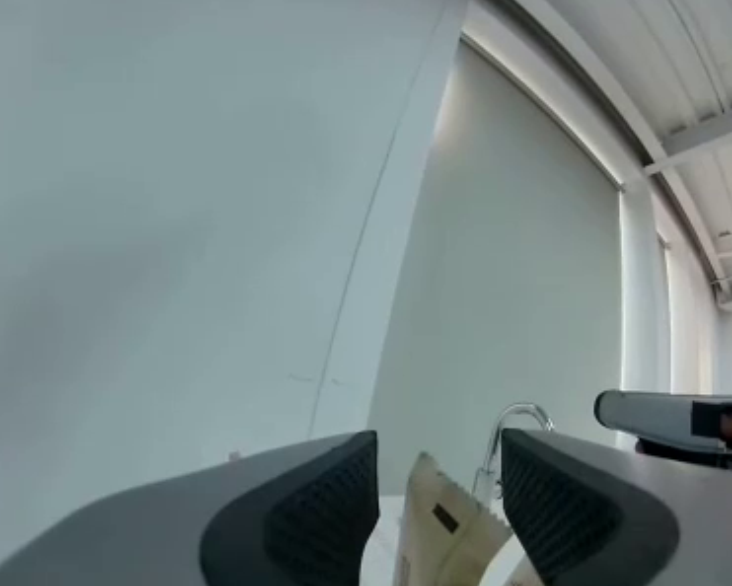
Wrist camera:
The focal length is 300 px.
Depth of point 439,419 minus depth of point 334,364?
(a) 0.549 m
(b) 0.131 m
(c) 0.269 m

c

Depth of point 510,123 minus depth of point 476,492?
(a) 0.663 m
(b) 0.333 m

a

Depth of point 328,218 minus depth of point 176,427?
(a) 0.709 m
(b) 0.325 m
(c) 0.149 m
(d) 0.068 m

c

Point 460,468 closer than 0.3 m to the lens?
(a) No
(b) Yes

a

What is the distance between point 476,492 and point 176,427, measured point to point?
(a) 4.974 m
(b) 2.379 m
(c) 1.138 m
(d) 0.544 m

d

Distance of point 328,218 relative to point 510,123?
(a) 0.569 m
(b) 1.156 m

b

